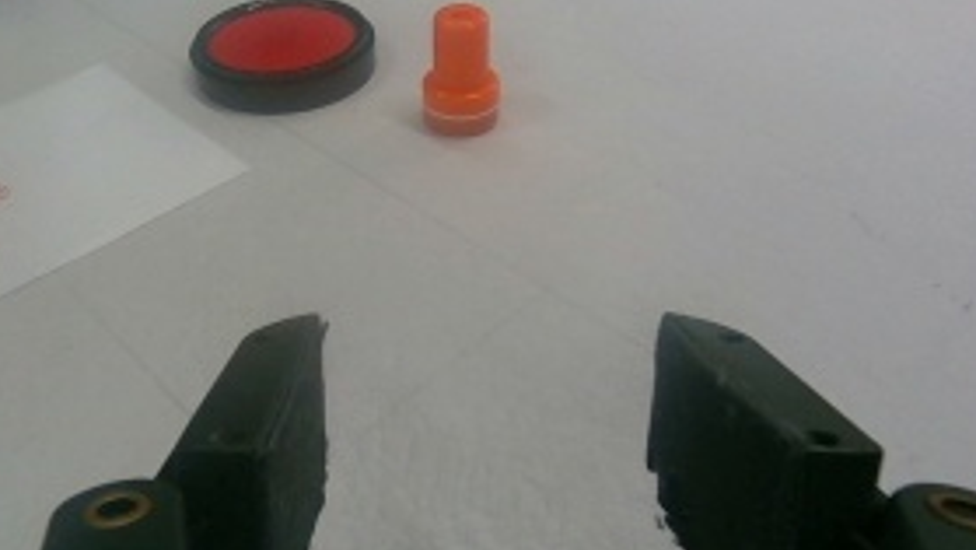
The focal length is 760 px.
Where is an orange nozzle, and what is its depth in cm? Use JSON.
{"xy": [463, 82], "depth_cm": 24.7}
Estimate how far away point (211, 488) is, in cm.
7.1
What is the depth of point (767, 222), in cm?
22.1
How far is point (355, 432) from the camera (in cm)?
17.6
